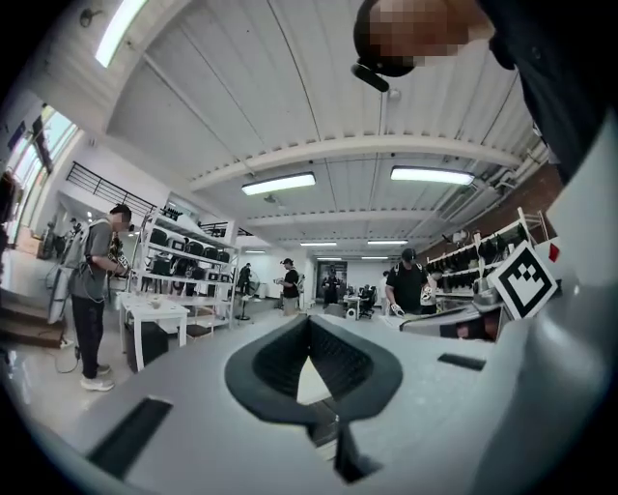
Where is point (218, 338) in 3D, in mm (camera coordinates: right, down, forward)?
(-1602, 1690, 2114)

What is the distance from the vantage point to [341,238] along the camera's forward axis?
499.4 cm

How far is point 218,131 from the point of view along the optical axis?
1424 mm

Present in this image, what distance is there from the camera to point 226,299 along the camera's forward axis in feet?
10.024

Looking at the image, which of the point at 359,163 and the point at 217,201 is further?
the point at 217,201

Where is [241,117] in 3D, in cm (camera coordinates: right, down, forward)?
(-76.4, -148.5, 127.9)

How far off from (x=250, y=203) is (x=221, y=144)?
171.5 cm

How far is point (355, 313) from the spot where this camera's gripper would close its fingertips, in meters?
5.425

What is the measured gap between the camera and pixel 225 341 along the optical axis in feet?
6.847

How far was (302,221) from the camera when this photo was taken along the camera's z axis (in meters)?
3.757

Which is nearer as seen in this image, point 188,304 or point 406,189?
point 188,304

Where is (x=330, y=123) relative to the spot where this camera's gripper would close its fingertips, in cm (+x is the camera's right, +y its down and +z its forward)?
(25.5, -145.1, 126.1)

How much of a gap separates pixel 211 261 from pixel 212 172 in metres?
1.660

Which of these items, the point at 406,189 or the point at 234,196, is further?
the point at 234,196

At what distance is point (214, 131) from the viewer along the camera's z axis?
1418 millimetres

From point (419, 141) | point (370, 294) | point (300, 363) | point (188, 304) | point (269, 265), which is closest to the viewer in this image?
point (300, 363)

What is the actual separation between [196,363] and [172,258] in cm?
163.1

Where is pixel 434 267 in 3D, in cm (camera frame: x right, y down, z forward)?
(340.0, 59.8, 317.7)

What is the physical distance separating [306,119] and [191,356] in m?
3.247

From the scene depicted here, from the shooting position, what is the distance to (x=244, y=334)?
2.596 meters

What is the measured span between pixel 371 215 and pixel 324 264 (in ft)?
8.411

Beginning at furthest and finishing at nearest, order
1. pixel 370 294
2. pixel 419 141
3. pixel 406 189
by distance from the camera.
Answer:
pixel 370 294 > pixel 406 189 > pixel 419 141

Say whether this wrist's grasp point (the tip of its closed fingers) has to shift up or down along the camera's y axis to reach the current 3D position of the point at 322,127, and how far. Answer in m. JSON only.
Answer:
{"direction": "up", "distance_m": 1.443}

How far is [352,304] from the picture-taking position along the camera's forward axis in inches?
192.47

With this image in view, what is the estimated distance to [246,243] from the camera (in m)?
5.460

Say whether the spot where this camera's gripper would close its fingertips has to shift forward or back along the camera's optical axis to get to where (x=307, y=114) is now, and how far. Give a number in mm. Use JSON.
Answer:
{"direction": "forward", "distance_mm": 1171}

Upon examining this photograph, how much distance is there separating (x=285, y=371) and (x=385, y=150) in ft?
6.716
